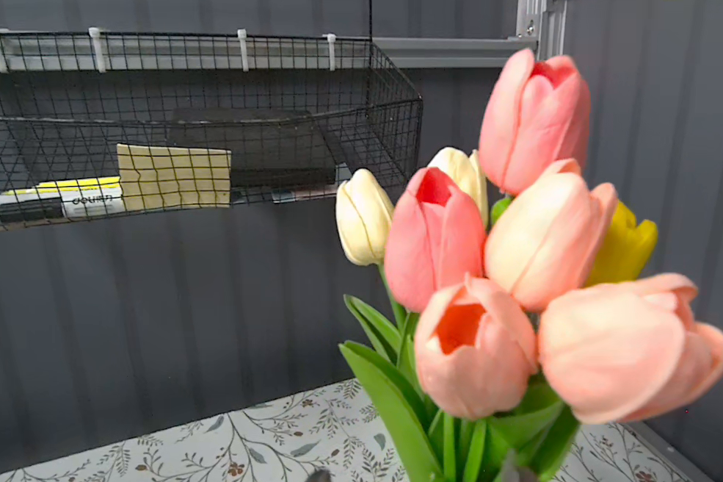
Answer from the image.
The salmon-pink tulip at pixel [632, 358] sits 0.11 meters from the camera.
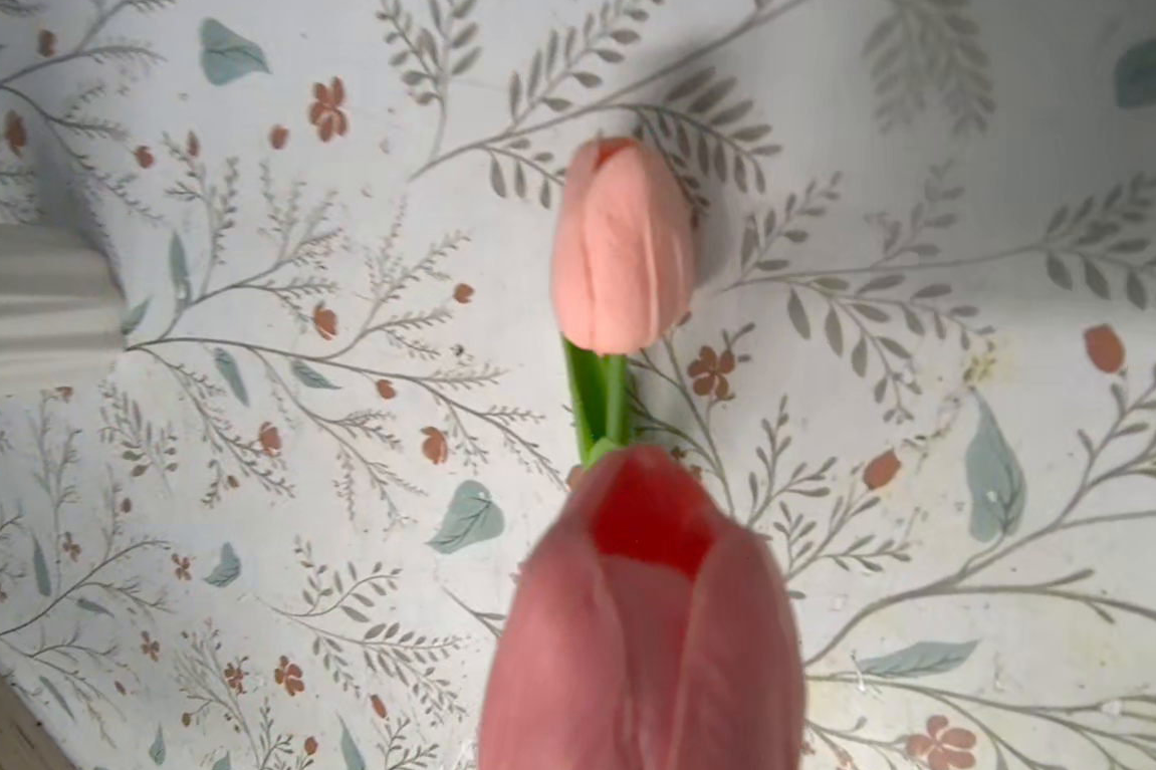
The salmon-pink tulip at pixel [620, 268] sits 0.14 meters from the camera.
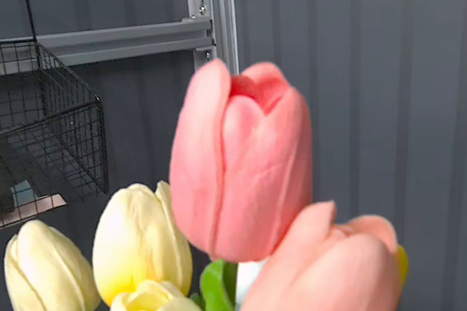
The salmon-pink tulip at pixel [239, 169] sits 0.09 meters from the camera.
